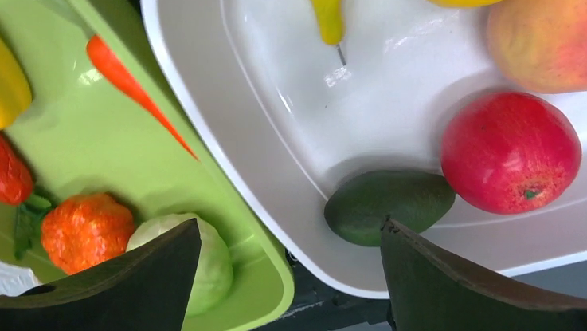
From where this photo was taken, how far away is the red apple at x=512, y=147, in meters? Close to 0.196 m.
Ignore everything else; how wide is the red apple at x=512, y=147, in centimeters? Probably around 7.6 cm.
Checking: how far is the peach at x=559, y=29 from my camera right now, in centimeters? The camera is 16.2 cm from the peach at x=559, y=29.
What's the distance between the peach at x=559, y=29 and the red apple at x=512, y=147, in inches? I'd say 2.4 in.
